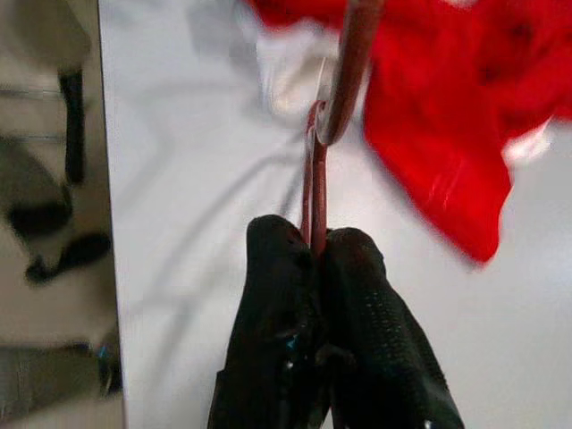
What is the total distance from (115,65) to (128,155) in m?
0.078

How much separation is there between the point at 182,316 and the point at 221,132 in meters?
0.127

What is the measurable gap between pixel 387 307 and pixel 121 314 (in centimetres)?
16.9

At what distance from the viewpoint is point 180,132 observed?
24.9cm

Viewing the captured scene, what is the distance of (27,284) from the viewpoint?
2.604 feet

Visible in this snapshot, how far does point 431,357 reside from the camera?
0.060 m

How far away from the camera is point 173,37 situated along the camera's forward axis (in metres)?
0.278

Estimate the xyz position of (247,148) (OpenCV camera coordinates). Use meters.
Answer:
(-0.026, -0.043, 0.253)

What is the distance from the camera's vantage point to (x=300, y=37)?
0.891ft

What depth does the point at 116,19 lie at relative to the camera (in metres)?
0.276

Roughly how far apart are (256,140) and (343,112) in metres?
0.192

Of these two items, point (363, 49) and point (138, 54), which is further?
point (138, 54)

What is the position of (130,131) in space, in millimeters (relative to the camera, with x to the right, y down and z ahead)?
(-103, -52, 241)

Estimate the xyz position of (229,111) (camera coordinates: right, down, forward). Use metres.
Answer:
(-0.040, -0.072, 0.263)

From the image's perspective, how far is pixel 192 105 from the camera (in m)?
0.259

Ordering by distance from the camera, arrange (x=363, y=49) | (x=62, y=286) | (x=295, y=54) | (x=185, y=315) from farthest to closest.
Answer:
1. (x=62, y=286)
2. (x=295, y=54)
3. (x=185, y=315)
4. (x=363, y=49)

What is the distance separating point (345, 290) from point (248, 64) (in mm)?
251

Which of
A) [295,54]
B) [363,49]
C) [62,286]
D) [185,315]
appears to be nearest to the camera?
[363,49]

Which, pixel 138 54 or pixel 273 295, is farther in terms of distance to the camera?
pixel 138 54

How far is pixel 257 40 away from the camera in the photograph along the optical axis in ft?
0.926

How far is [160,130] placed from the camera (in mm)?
246

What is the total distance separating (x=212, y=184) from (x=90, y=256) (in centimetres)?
72.7

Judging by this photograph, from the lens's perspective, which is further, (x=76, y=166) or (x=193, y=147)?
(x=76, y=166)
